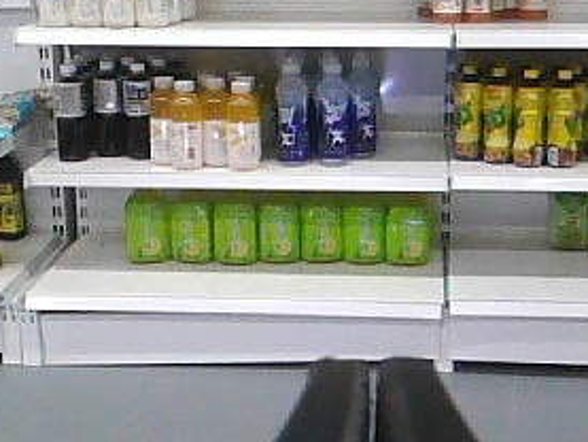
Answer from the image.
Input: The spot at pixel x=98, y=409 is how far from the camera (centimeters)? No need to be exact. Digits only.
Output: 212
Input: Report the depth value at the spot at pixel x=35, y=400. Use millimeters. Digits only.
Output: 2165
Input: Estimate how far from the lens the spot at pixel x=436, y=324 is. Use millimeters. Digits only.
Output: 2174
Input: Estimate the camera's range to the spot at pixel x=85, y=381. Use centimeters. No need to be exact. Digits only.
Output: 224
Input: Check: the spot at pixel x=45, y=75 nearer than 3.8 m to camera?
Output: Yes
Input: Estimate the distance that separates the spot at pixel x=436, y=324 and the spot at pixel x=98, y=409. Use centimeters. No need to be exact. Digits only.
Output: 69
